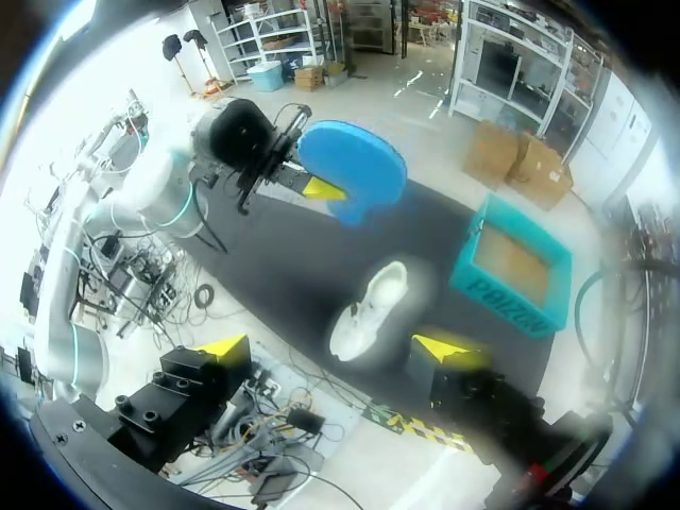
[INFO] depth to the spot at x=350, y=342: 523 mm
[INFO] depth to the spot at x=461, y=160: 1809 mm
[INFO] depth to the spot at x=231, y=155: 187 mm
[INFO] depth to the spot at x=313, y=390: 1096 mm
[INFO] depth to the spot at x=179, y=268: 1645 mm
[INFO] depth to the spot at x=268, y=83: 2749 mm
